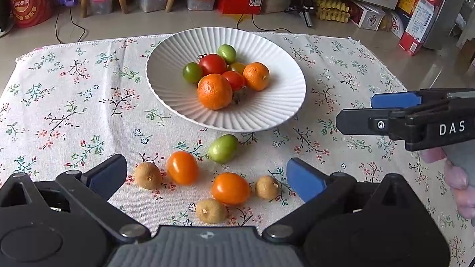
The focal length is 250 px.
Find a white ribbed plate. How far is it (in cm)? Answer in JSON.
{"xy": [258, 111], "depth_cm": 29.2}
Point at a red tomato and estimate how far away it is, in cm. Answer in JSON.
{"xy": [213, 64], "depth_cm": 32.6}
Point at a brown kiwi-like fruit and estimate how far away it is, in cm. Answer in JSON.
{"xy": [148, 177], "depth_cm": 22.1}
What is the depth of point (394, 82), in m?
0.431
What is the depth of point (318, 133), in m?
0.311
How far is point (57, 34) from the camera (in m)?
0.977
